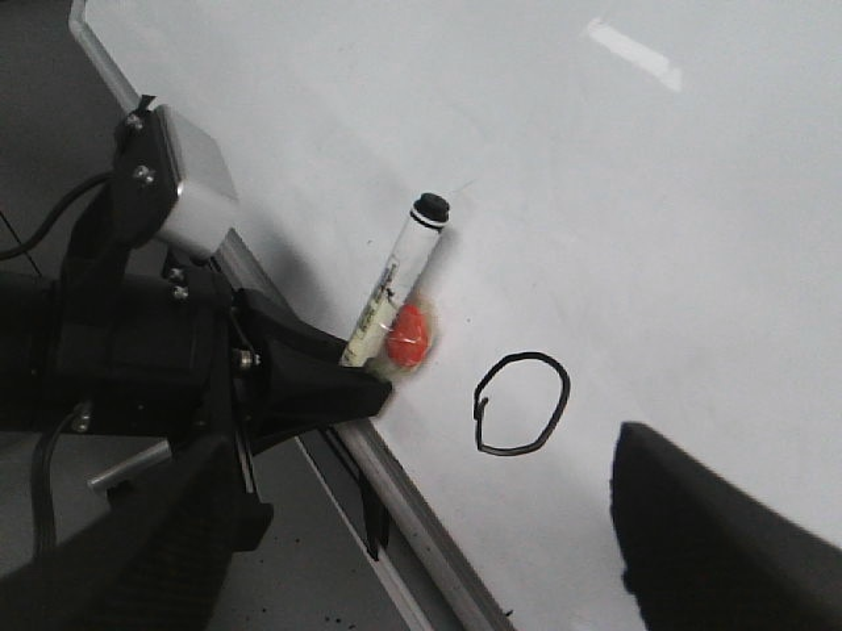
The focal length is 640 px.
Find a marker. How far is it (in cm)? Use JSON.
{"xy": [419, 235], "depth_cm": 25.6}
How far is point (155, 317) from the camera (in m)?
0.242
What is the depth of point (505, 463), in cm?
26.7
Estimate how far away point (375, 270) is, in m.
0.317
